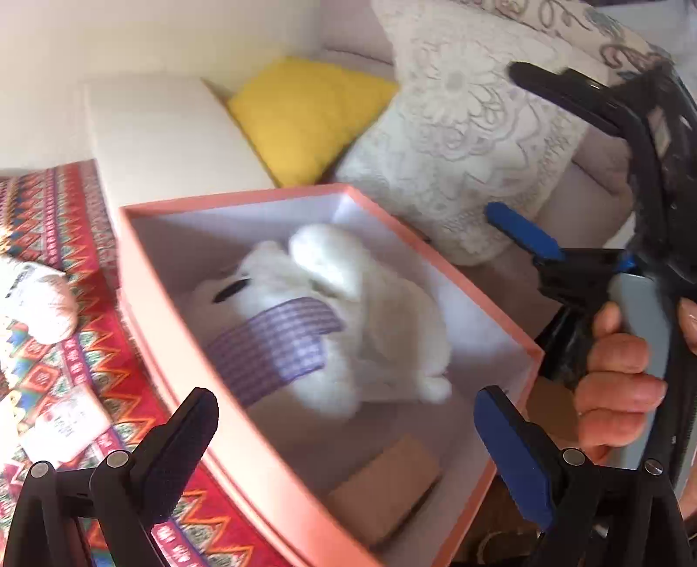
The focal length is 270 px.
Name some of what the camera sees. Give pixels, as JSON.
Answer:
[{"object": "tabletop", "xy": [52, 218]}]

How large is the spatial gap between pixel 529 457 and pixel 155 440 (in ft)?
0.35

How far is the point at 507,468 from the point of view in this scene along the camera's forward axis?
5.9cm

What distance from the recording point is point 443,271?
334 millimetres

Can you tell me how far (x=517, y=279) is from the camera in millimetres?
508

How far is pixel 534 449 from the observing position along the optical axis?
5.2 centimetres

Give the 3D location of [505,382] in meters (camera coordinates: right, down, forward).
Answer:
(0.216, 0.121, 0.303)

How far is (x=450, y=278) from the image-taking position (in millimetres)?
330

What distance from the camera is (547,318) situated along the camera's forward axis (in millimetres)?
505

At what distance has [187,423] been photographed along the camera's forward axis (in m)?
0.07

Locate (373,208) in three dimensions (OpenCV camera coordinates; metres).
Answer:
(0.041, -0.120, 0.374)

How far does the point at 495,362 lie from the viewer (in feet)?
1.02
